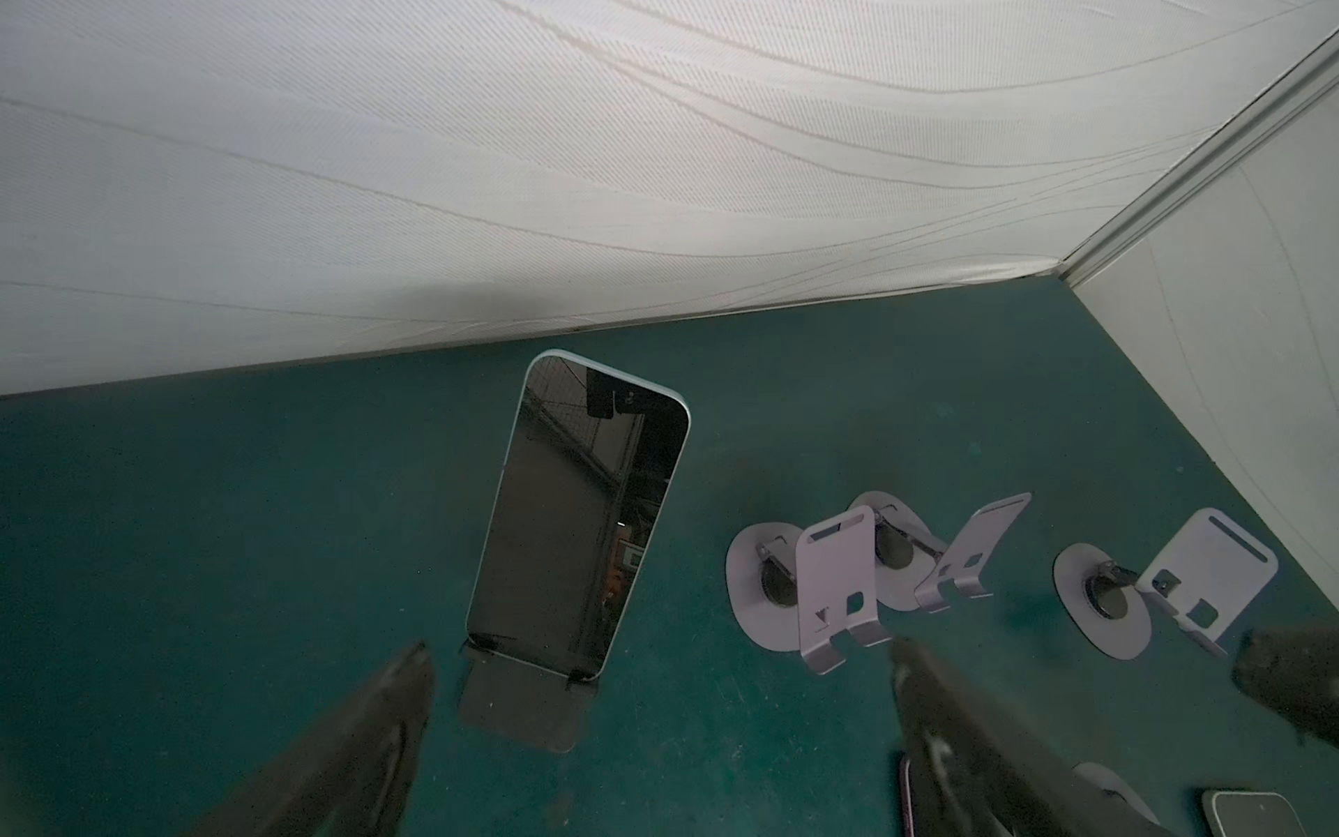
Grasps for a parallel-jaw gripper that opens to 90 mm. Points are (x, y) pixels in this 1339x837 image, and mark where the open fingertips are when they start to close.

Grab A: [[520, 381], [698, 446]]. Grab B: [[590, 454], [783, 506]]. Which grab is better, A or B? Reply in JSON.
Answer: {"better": "A", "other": "finger_hits_object"}

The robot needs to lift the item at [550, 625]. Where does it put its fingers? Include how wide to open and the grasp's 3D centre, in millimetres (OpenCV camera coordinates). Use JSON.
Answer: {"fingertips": [[513, 389], [696, 448]], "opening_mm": 87, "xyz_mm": [-25, 7, 214]}

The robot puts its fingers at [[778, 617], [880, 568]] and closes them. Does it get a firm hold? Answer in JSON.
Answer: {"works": true}

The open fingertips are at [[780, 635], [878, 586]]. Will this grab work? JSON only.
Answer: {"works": true}

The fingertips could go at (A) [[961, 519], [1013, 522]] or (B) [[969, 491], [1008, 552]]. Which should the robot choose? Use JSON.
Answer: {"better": "B", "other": "finger_hits_object"}

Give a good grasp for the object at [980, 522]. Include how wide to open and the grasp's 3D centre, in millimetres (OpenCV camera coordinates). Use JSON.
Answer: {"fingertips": [[957, 490], [993, 565]], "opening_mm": 47, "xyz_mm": [208, 77, 310]}

